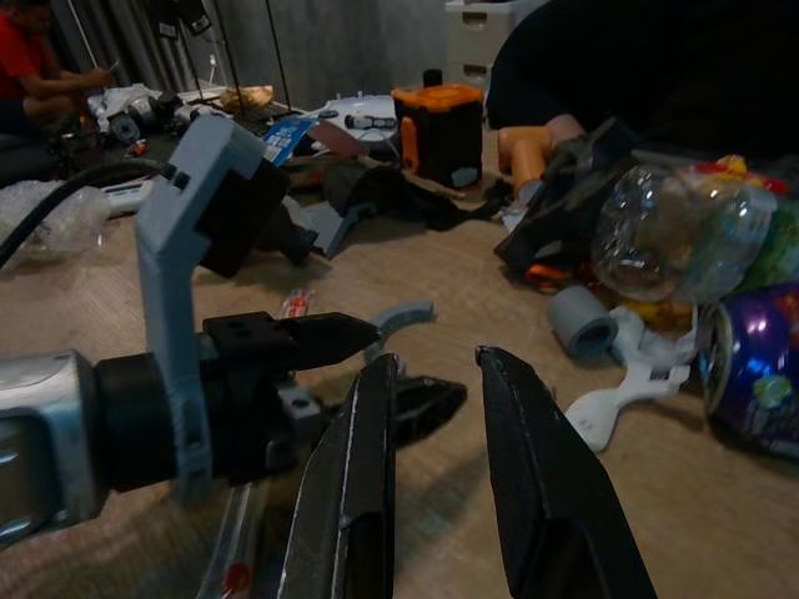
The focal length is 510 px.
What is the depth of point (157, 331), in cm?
17.9
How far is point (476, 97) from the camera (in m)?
0.444
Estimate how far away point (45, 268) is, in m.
0.422
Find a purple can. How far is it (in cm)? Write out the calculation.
Position in the image: (747, 331)
Endpoints: (749, 293), (749, 443)
Apparent size = 443 - 293 = 150 px
Actual size ~ 6.6 cm
Distance from the camera = focal length * actual size / apparent size = 510 * 6.6 / 150 = 22.4 cm
